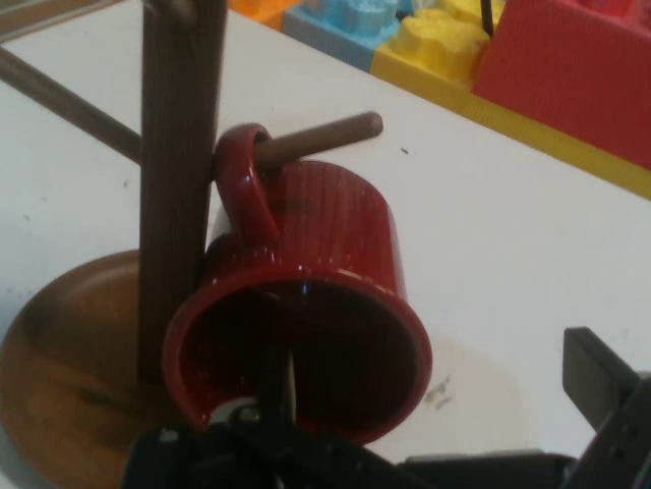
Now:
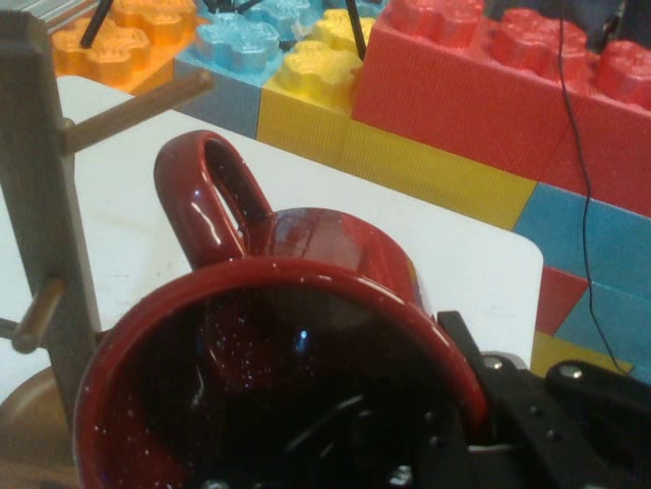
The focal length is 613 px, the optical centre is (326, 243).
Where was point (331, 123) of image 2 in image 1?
[446, 96]
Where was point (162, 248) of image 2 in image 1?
hidden
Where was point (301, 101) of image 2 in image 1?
[416, 68]
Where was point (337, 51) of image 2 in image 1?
[460, 22]
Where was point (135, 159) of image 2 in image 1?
[240, 73]
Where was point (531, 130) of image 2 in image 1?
out of view
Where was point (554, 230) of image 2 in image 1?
out of view
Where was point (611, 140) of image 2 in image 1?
out of view
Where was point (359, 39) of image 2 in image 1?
[487, 14]
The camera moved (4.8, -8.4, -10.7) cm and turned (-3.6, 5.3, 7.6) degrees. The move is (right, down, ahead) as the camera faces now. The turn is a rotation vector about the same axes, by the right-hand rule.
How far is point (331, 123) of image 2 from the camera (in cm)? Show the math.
Match in image 1: (446, 96)
Lens distortion: small
With the camera's turn undone = (446, 96) rotated by (3.6, -5.3, -7.6) degrees = (367, 46)
Disparity in y = 46 - 123 = -77 px
Pixels from centre = 46 - 243 = -197 px
Depth = (focal length * move down - pixels from centre * move ahead) / disparity = (613 * (-8.4) - (-197) * (-10.7)) / (-77) = (-5149.2 - 2107.9) / (-77) = -7257.1 / (-77) = 94.2 cm
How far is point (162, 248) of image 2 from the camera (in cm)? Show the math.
Match in image 1: hidden, so can't triangulate
Estimated depth ~ 56.2 cm
